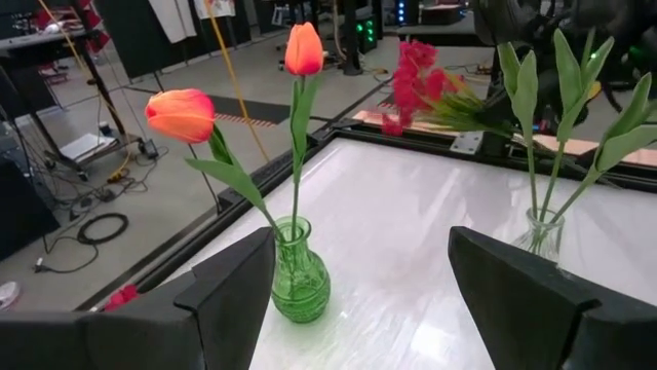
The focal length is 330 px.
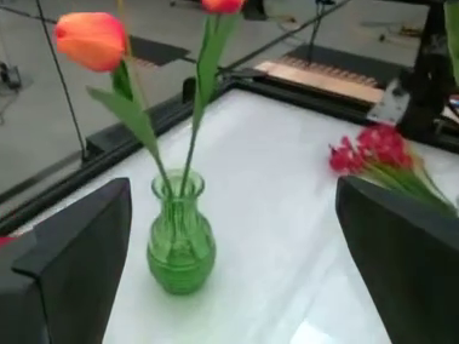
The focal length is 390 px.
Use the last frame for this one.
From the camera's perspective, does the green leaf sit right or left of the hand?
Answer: left
